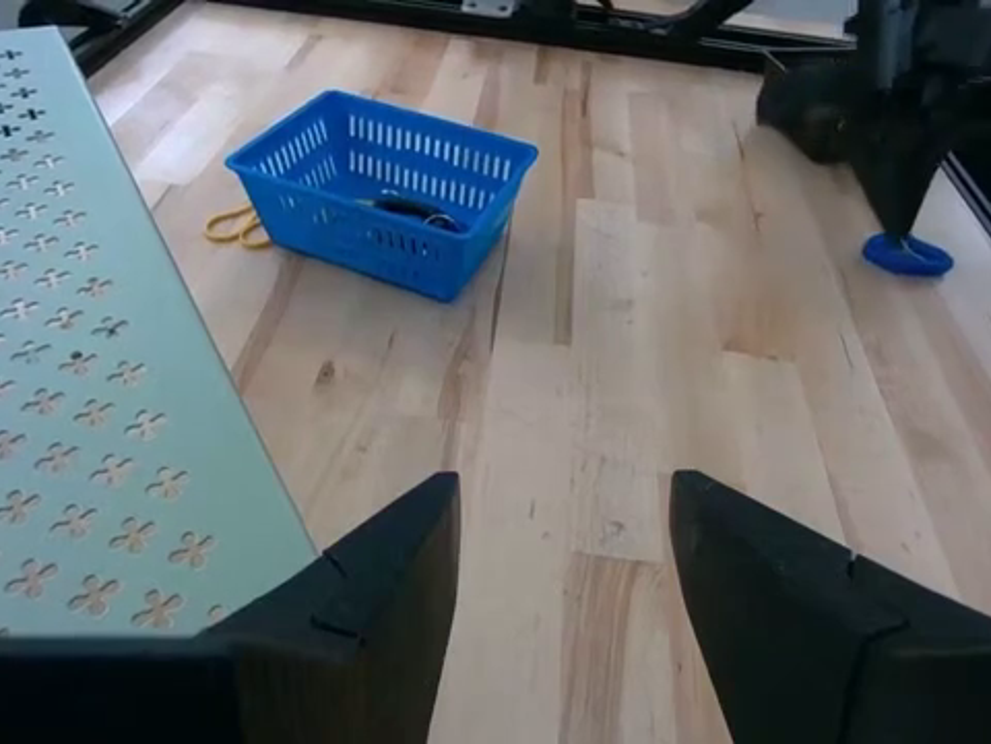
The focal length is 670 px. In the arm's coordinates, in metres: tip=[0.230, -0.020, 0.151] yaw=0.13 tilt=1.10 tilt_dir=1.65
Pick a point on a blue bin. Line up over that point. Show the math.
Blue bin: pixel (354, 147)
Spot straight below the gripper: below the picture
Error right in the picture ≈ -0.104 m
Error up in the picture ≈ 0.357 m
Picture right, in the arm's axes = (cos(yaw), sin(yaw)) = (cos(0.13), sin(0.13)) = (0.992, 0.130)
Picture up, in the arm's axes = (-sin(yaw), cos(yaw)) = (-0.130, 0.992)
Move = error right × picture right + error up × picture up = -0.104 × (0.992, 0.130) + 0.357 × (-0.130, 0.992) = (-0.150, 0.341) m
Target = tip + move = (0.230, -0.020) + (-0.150, 0.341) = (0.080, 0.321) m
Distance to move = √((-0.150)² + 0.341²) = 0.373 m
Lined up to begin with (within 0.02 m)? 0.373 ≥ 0.02, so no
